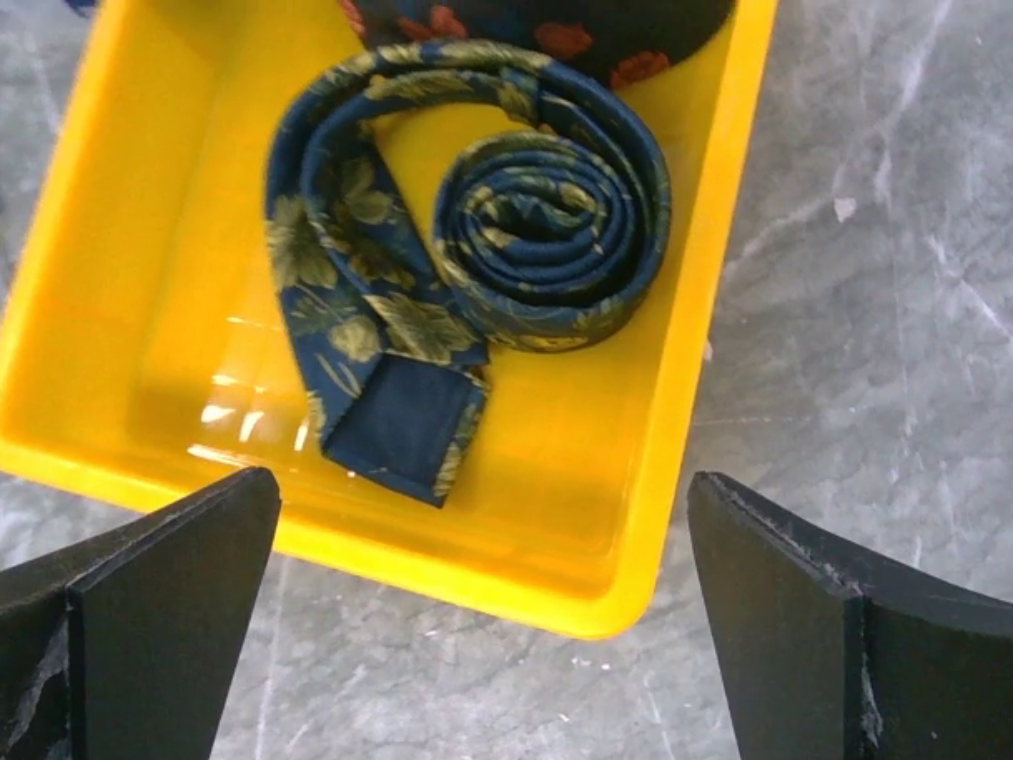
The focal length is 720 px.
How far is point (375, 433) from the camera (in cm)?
27.9
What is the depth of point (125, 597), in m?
0.092
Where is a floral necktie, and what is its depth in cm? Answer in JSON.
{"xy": [533, 278], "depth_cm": 24.3}
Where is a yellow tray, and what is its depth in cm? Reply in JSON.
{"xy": [140, 345], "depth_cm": 31.2}
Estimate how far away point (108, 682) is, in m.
0.089
